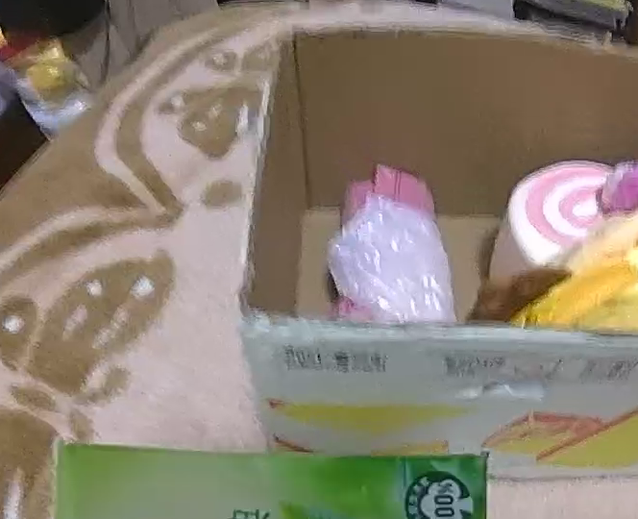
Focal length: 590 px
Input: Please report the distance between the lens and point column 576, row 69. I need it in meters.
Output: 0.231
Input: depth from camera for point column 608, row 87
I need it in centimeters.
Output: 23.4
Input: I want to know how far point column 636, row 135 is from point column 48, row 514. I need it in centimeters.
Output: 31.4
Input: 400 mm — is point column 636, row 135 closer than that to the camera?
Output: Yes.
